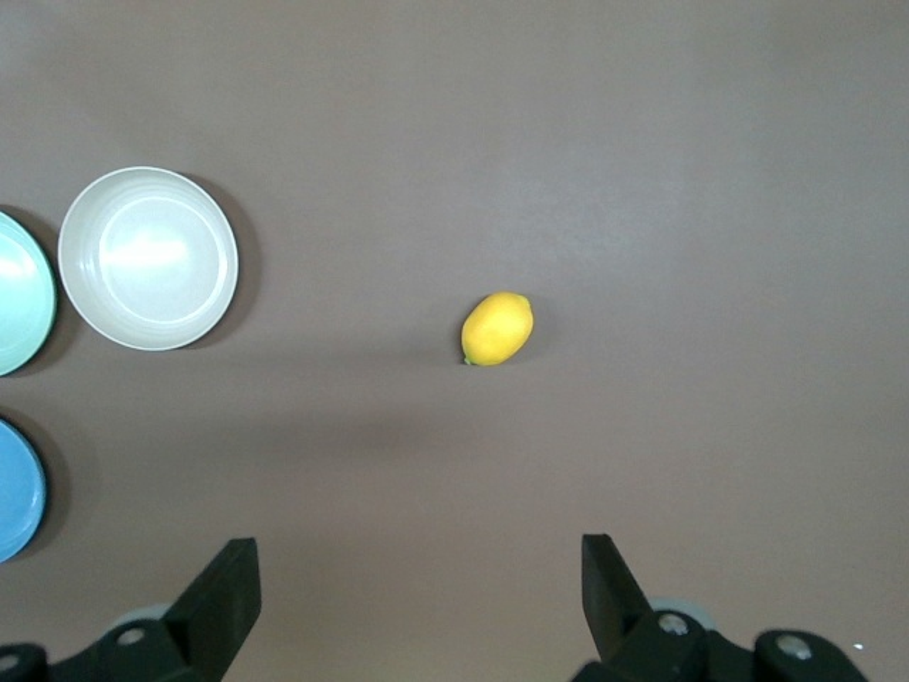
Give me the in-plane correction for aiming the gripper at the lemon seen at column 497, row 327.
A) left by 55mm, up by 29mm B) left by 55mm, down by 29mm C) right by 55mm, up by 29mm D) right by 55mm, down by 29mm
C

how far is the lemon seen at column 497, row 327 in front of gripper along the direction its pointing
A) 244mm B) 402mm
B

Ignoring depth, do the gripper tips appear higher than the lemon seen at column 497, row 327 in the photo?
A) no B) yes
A

